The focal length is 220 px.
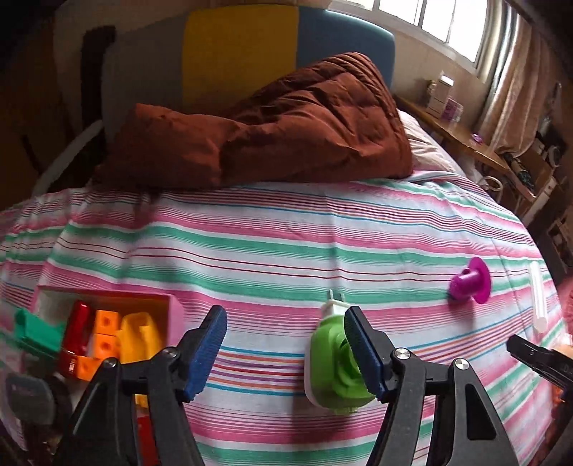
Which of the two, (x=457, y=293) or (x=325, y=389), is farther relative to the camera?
(x=457, y=293)

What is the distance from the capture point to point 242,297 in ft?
0.582

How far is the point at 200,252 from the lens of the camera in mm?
195

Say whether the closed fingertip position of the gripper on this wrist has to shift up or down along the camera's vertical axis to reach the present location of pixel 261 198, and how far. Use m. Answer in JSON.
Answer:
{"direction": "up", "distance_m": 0.095}

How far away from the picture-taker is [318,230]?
0.756 feet

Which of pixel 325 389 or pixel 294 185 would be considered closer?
pixel 325 389

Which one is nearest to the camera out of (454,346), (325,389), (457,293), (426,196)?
(325,389)

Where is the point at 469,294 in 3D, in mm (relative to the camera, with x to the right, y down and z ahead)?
(204, 48, 175)

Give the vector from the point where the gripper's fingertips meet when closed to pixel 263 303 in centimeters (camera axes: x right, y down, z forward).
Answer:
(-1.7, 0.9, 4.6)

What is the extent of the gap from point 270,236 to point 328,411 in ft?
0.546

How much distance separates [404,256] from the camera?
22.1 cm

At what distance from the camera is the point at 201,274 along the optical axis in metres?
0.181

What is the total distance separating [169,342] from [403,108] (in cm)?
116.1

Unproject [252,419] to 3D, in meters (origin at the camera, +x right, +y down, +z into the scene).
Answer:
(-0.022, 0.118, 0.120)

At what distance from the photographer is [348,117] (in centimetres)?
28.3

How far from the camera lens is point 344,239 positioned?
227 millimetres

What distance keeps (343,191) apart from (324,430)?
10.31 inches

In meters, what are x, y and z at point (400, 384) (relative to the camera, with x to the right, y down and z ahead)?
(0.040, 0.045, 0.057)

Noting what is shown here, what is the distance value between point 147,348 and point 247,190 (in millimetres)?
201

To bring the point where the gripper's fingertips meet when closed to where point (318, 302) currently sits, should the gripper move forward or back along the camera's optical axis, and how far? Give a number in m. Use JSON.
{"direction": "forward", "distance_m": 0.053}

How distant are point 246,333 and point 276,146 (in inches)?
7.73

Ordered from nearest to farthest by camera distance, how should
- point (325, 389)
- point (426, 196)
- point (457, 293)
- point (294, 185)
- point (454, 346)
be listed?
1. point (325, 389)
2. point (454, 346)
3. point (457, 293)
4. point (294, 185)
5. point (426, 196)

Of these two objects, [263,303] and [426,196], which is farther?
[426,196]

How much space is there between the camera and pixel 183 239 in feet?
0.645

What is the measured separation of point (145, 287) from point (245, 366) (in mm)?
111

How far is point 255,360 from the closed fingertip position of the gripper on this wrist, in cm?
5.4

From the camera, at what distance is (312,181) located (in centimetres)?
27.2
